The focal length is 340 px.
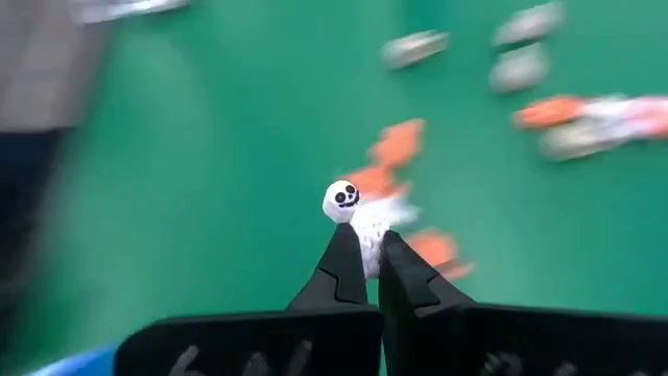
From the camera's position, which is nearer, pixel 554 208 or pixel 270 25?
pixel 554 208

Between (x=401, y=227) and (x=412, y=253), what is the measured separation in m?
0.136

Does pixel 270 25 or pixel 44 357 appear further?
pixel 270 25

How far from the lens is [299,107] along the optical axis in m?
0.275

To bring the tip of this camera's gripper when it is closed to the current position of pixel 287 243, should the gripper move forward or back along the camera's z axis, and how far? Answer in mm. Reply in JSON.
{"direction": "forward", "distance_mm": 119}

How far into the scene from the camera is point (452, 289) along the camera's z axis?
0.224ft

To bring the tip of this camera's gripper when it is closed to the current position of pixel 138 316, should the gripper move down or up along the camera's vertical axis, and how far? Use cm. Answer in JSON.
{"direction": "down", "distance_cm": 6.7}

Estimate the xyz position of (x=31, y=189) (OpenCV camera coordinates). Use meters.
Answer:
(-0.254, 0.000, 0.281)

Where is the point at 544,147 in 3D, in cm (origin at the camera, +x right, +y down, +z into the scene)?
(13.9, -2.7, 22.4)

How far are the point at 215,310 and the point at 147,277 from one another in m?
0.060

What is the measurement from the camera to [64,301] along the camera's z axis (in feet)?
0.792

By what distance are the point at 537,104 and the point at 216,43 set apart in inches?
11.04

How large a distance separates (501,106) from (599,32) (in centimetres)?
9.8

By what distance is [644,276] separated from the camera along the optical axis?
18.4 cm

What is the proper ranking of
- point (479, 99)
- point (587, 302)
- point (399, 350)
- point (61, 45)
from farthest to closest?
point (61, 45) → point (479, 99) → point (587, 302) → point (399, 350)

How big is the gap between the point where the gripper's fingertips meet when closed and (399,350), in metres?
0.040

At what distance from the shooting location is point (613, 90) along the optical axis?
23.1 cm

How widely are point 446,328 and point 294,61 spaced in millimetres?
285

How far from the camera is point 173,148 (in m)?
0.281

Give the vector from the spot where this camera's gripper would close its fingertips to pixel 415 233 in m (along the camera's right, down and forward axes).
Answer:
(0.041, 0.010, 0.107)

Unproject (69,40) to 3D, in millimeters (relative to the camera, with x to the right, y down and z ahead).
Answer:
(-281, -157, 354)

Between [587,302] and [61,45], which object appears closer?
[587,302]

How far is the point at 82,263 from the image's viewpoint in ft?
0.826

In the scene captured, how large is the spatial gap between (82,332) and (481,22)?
377 mm

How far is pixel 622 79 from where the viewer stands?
0.766ft

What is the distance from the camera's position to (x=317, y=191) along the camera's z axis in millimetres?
241

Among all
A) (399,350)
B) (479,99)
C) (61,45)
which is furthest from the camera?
(61,45)
